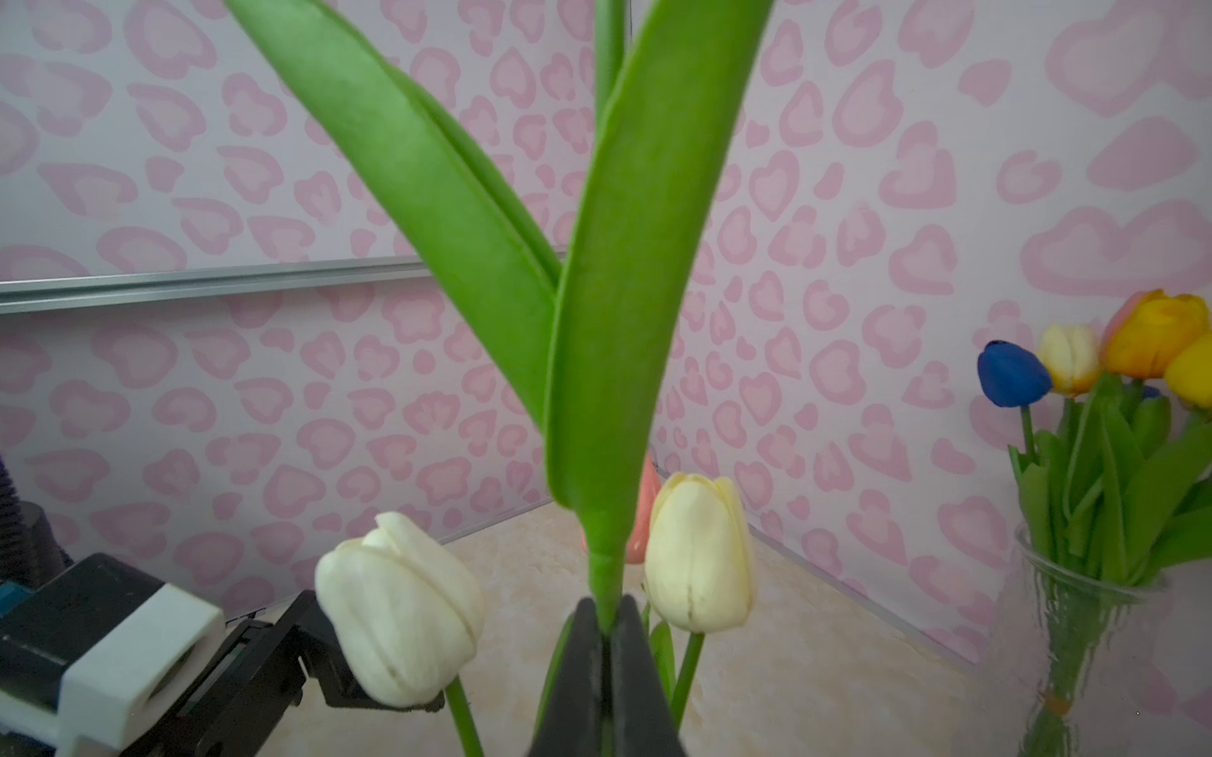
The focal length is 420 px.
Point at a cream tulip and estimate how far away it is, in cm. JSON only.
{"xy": [398, 592], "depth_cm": 10.3}
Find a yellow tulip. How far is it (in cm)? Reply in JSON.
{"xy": [1067, 353], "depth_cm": 27.9}
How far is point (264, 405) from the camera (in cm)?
57.5
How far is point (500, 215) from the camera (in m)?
0.07
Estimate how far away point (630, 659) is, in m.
0.07
